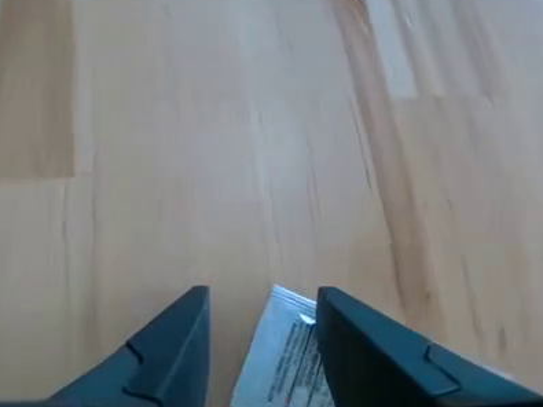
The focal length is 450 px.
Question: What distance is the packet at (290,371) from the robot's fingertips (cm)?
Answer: It measures 1.7 cm.

